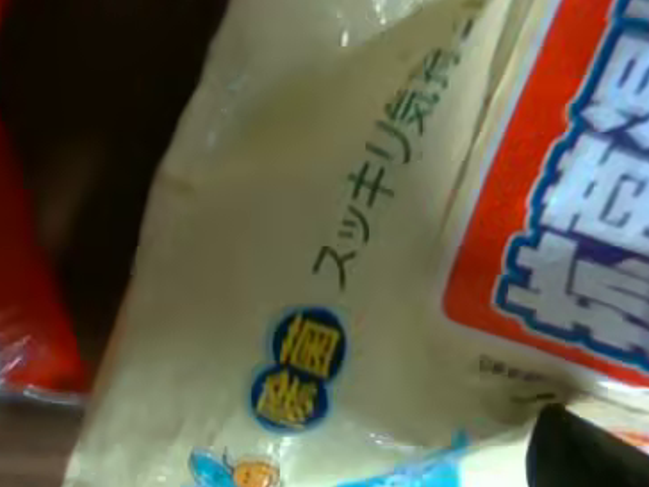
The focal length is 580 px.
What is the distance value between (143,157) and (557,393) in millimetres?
83

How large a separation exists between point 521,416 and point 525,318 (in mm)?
18

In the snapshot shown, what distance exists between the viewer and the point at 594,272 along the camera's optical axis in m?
0.099

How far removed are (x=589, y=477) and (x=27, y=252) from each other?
0.323 feet

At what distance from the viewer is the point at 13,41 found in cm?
9.2

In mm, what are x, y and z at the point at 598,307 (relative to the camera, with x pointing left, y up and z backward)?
(-43, -10, -100)

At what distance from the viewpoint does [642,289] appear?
100mm

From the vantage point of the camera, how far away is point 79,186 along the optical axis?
102 mm

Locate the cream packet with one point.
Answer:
[287, 243]

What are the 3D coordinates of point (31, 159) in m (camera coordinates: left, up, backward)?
(0.053, 0.015, -0.098)

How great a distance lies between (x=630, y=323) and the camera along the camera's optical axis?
0.101 m

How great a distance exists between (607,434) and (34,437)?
0.106 m

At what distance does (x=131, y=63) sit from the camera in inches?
3.85

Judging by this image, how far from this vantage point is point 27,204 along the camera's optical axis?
0.101m

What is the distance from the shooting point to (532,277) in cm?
9.9
